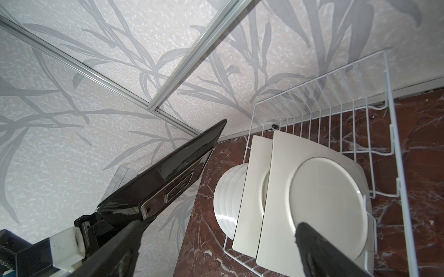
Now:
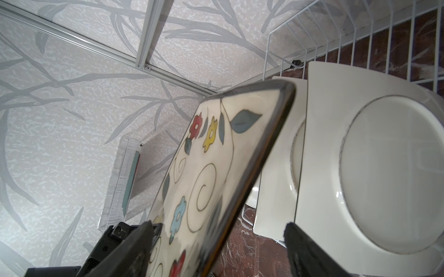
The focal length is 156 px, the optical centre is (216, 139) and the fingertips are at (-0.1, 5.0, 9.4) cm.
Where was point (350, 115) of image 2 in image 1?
[296, 165]
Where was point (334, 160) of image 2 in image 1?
[286, 191]
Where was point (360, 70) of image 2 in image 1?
[303, 139]
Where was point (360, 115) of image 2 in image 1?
[301, 166]
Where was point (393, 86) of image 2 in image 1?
[322, 152]
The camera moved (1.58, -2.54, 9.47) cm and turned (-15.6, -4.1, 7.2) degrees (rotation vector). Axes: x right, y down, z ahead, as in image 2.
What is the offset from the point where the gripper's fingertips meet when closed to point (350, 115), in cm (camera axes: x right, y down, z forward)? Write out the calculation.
In image 1: (296, 165)
Lens distortion: small
Corrected for the turn = (296, 165) rotated by (15.6, 4.1, -7.2) degrees = (311, 111)
Parallax in x = 311 - 350 = -39 px
Pixels from centre = 311 - 216 = 95 px
Depth = (focal length * move right - pixels from centre * move ahead) / parallax = (156 * 1.58 - 95 * 9.47) / (-39) = (246.48 - 899.65) / (-39) = -653.17 / (-39) = 16.7 cm
Right of the camera = (x - centre x) * depth / focal length = (350 - 216) * 16.7 / 156 = 14.3 cm
Down from the camera = (y - centre y) * depth / focal length = (115 - 139) * 16.7 / 156 = -2.6 cm
Offset = (right, down, depth) - fingertips = (14.3, -2.6, 16.7) - (-0.1, 5.0, 9.4) = (14.4, -7.6, 7.3) cm
Between the fingers? no
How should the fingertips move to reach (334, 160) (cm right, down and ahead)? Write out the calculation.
In image 1: (286, 191)
Lens distortion: small
Corrected for the turn = (286, 191) rotated by (15.6, 4.1, -7.2) degrees = (300, 138)
Parallax in x = 300 - 334 = -34 px
Pixels from centre = 300 - 216 = 84 px
Depth = (focal length * move right - pixels from centre * move ahead) / parallax = (156 * 1.58 - 84 * 9.47) / (-34) = (246.48 - 795.48) / (-34) = -549 / (-34) = 16.1 cm
Right of the camera: about 12.3 cm
Down from the camera: about 2.0 cm
Offset = (right, down, depth) - fingertips = (12.3, 2.0, 16.1) - (-0.1, 5.0, 9.4) = (12.4, -3.0, 6.7) cm
Between the fingers? no
